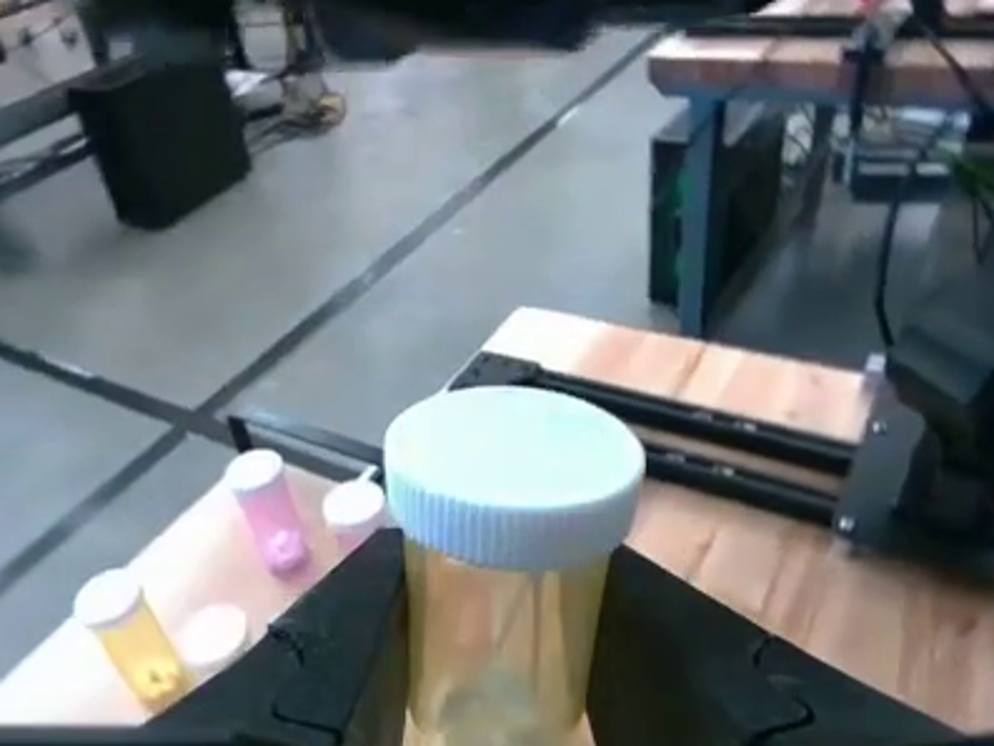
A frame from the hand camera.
- measured distance the white cap at (512,461) to the pink bottle at (256,474): 12in
- width of the white cap at (512,461): 1in
- depth order the pink bottle at (256,474) vs the white cap at (512,461) - farther: the pink bottle
